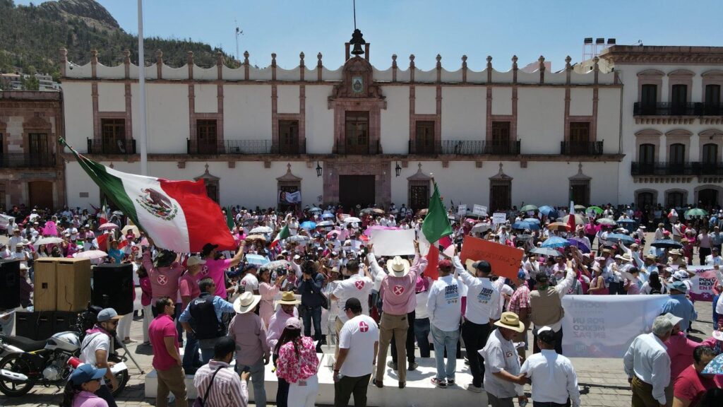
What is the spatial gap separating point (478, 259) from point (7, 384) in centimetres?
718

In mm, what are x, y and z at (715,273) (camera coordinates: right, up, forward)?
(6817, -1352, 11164)

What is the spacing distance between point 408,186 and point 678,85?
16.4 meters

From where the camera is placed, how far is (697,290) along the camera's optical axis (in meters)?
11.3

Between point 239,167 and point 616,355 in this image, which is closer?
point 616,355

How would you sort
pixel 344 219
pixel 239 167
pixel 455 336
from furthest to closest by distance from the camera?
pixel 239 167 → pixel 344 219 → pixel 455 336

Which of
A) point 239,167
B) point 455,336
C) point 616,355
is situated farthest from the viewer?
point 239,167

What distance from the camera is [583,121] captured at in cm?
3225

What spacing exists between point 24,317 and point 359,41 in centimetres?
2466

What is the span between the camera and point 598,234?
2064 centimetres

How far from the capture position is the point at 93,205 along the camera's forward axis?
30.0m

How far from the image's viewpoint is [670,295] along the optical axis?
8461mm

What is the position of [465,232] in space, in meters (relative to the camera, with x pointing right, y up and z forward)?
(3.66, -1.00, 20.36)

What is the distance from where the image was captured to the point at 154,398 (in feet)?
25.4

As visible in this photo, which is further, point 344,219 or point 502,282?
point 344,219

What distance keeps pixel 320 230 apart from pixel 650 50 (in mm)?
22902

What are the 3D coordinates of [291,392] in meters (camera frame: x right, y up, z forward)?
(-0.71, -1.94, 5.96)

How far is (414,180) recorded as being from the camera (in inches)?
1240

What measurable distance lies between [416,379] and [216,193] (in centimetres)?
2462

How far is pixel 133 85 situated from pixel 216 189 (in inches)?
267

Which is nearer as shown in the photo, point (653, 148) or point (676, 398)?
point (676, 398)

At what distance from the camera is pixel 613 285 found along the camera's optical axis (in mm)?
10844

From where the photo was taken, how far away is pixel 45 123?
30.9 metres
